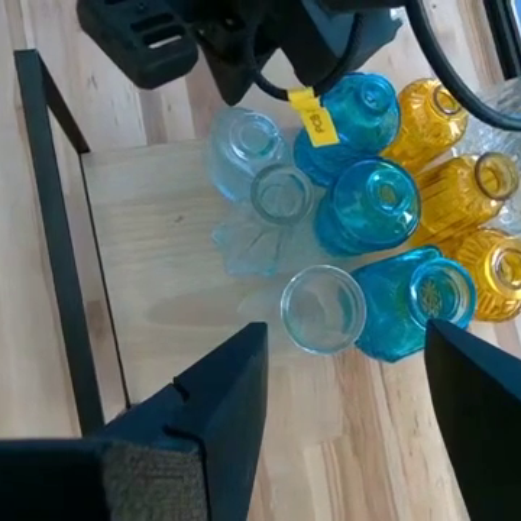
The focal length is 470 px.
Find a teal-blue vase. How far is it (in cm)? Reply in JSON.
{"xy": [418, 288], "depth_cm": 28.2}
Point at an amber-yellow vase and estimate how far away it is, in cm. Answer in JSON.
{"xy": [500, 259], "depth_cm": 33.3}
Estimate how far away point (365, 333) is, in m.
0.32
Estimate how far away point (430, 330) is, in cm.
10.1
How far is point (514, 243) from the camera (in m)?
0.34
